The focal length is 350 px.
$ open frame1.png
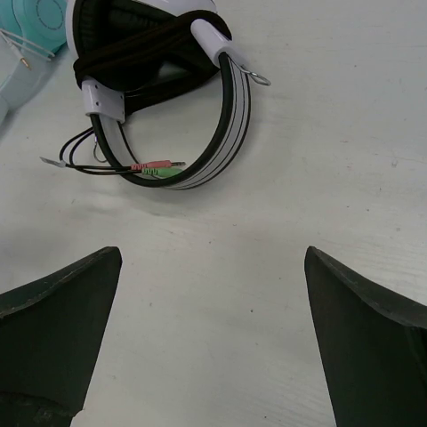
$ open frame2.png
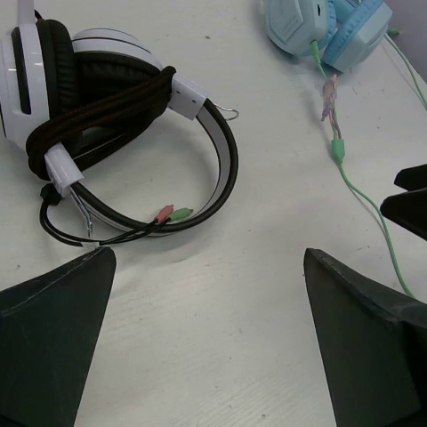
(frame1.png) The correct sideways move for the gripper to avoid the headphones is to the right.
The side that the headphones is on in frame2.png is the right.
